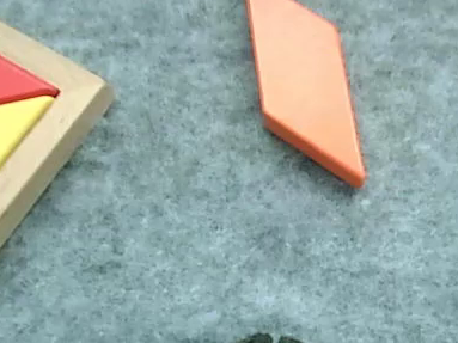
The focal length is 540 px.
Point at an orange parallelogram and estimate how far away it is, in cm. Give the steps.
Position in the image: (303, 74)
Edge pixels: (259, 88), (345, 71)
Size in the image = sqrt((345 - 259)^2 + (88 - 71)^2) = 88 px
True size ≈ 2.6 cm
Depth = focal length * true size / size in the image = 540 * 2.6 / 88 = 16.0 cm
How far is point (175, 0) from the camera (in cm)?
17.3
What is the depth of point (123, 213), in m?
0.15
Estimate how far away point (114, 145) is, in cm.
16.1
